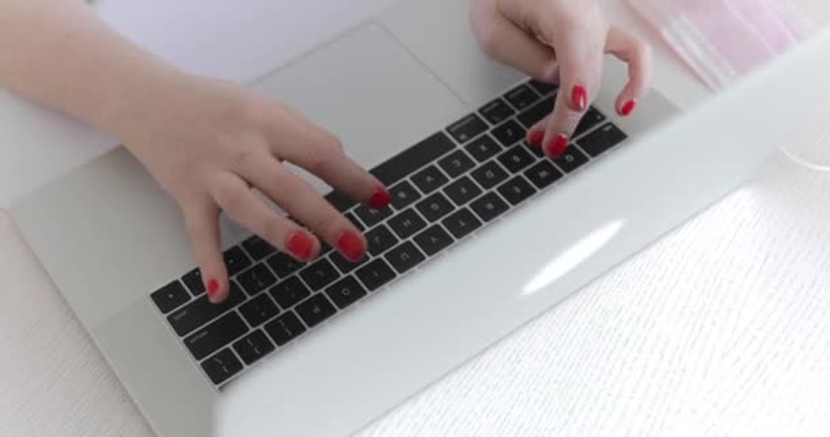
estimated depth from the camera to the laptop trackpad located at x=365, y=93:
90.2cm
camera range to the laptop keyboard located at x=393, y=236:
81.6cm
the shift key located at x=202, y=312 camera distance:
80.3cm
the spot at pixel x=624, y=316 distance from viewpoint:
81.6cm
